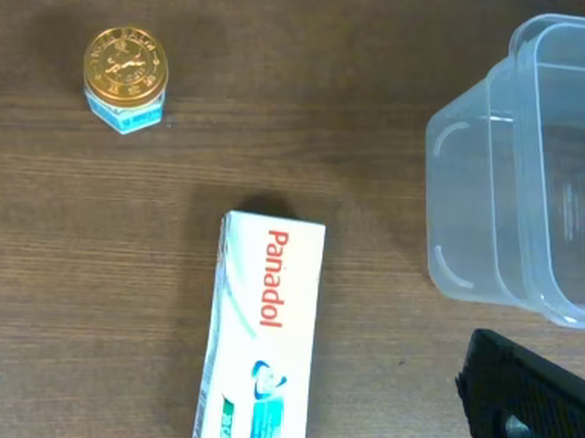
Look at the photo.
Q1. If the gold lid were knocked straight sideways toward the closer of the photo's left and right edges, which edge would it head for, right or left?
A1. left

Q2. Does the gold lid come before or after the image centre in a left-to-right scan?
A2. before

